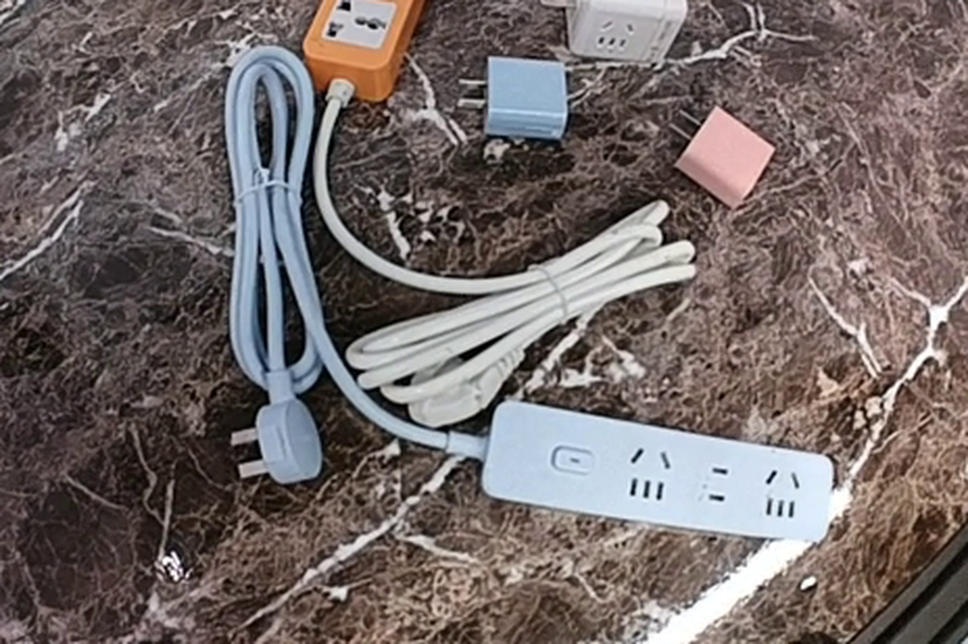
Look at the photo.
Check whether the width of the pink block is under 3 inches. Reply YES or NO.
=> YES
please estimate depth for the pink block
=> 14.4 inches
Depth of the white cube socket seen at (624, 1) from the viewer?
=> 14.0 inches
